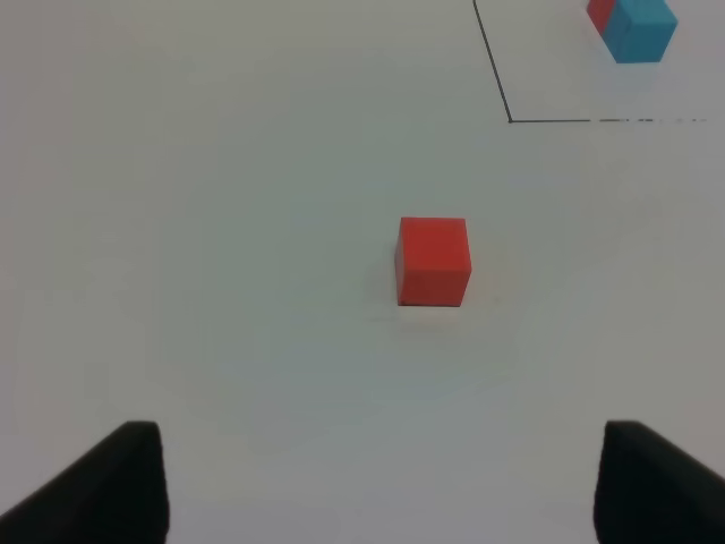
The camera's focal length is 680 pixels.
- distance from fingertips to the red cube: 25.4 centimetres
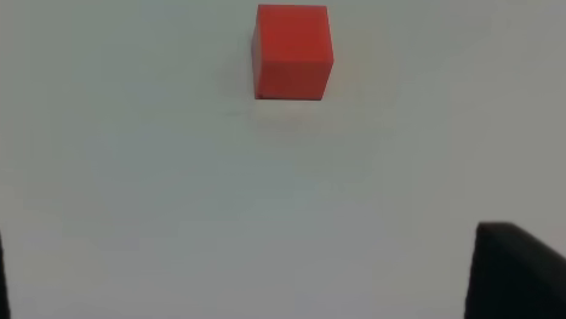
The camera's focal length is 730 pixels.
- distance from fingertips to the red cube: 25.4 centimetres
